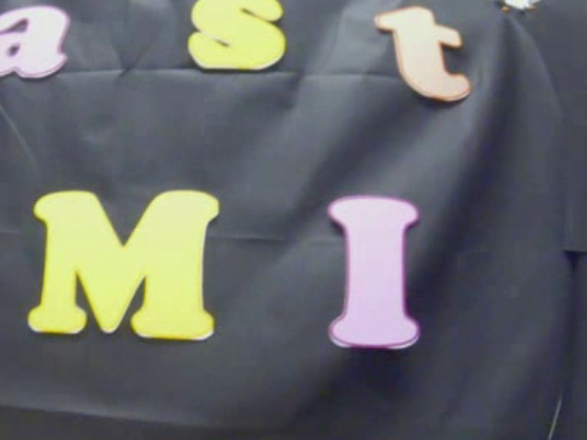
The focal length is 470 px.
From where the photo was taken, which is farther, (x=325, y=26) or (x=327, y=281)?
(x=325, y=26)

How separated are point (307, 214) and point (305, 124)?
0.680ft

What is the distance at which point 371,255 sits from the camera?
0.860m

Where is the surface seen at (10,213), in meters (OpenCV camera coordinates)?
(-0.534, -0.041, 0.782)

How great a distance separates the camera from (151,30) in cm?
92.1

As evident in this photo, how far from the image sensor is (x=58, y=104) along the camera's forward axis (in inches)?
33.46

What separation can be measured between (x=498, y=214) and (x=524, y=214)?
74 millimetres

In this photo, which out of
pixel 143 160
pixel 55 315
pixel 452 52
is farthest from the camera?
pixel 452 52

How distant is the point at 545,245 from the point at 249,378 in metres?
0.713

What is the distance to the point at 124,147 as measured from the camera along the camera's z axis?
85.9 cm

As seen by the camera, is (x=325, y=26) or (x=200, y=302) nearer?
(x=200, y=302)

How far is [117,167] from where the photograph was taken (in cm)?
84.8

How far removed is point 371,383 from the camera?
0.813 meters

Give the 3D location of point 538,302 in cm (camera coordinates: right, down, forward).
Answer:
(53.4, 15.1, 88.7)

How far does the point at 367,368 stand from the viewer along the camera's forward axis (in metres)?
0.818

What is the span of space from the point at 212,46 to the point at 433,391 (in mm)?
902

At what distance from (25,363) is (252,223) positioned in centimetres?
52.8

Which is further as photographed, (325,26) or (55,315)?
(325,26)

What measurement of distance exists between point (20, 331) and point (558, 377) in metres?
1.134

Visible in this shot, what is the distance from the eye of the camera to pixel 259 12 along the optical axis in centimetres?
97.1

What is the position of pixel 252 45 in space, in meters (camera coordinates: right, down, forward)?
(-0.059, -0.436, 0.951)

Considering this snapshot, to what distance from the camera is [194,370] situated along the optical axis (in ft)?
2.560

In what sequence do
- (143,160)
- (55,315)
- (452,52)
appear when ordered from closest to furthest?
1. (55,315)
2. (143,160)
3. (452,52)
